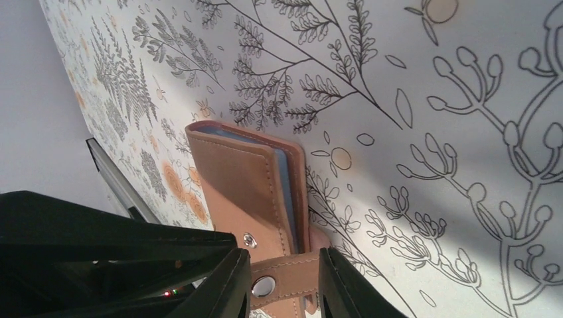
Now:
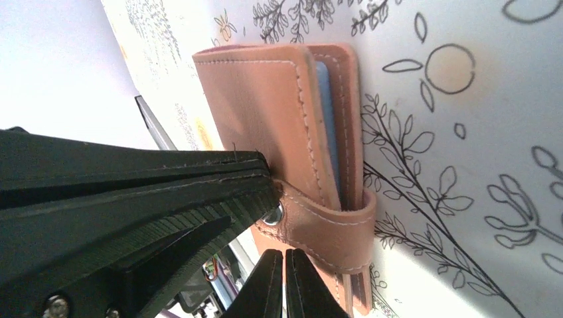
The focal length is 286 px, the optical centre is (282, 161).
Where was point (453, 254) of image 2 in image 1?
[357, 255]
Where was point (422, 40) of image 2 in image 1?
[328, 143]
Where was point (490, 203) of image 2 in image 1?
[367, 224]
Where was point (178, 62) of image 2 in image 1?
[152, 121]
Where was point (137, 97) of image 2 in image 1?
[89, 140]
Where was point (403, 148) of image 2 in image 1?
[325, 196]
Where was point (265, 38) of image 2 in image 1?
[237, 122]
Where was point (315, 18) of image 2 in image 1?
[271, 119]
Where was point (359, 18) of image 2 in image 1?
[297, 126]
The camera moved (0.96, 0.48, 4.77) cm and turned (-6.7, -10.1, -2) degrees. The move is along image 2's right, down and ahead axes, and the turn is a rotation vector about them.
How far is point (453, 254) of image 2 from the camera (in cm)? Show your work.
Same point in image 1: (357, 255)
Lens distortion: small
With the camera's turn undone = (357, 255) rotated by (6.7, 10.1, 2) degrees = (408, 227)
Parallax in x = 408 - 453 = -45 px
Pixels from centre = 408 - 282 = 126 px
Depth = (focal length · move right - pixels from centre · move ahead) / parallax = (286 · 0.96 - 126 · 4.77) / (-45) = (274.56 - 601.02) / (-45) = -326.46 / (-45) = 7.3 cm
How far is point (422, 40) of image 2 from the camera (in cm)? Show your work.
Same point in image 1: (328, 143)
Lens distortion: small
With the camera's turn undone = (328, 143) rotated by (6.7, 10.1, 2) degrees = (384, 110)
Parallax in y = 110 - 40 = 70 px
Pixels from centre = 110 - 161 = -51 px
Depth = (focal length · move down - pixels from centre · move ahead) / parallax = (286 · 0.48 - (-51) · 4.77) / 70 = (137.28 - (-243.27)) / 70 = 380.55 / 70 = 5.4 cm
